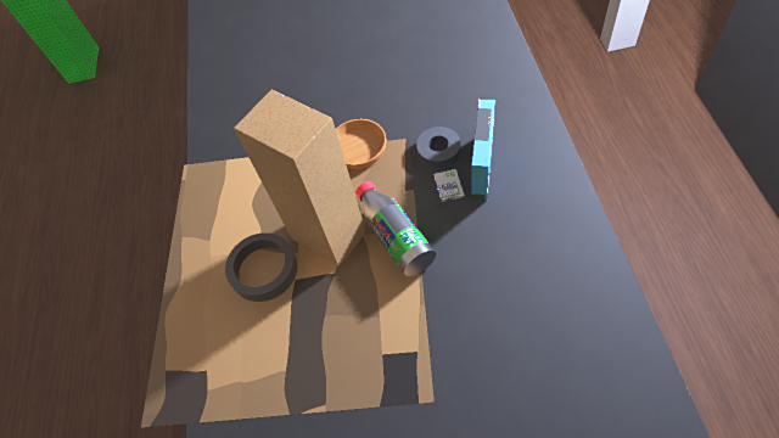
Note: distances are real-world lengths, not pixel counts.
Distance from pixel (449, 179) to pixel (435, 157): 4.2 cm
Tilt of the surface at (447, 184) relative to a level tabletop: 0 deg
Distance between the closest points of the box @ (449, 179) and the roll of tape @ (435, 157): 1.2 cm
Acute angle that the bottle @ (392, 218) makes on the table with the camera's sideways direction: 58 deg
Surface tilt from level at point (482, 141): 0 deg
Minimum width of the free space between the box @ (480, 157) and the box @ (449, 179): 1.1 cm
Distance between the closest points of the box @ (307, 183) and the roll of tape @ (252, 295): 1.3 cm
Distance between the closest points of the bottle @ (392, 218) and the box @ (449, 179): 6.5 cm
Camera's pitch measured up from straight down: 32 deg
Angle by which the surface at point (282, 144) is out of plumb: 89 deg
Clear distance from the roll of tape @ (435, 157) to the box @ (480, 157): 2.5 cm
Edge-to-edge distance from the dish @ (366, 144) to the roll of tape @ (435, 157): 5.0 cm
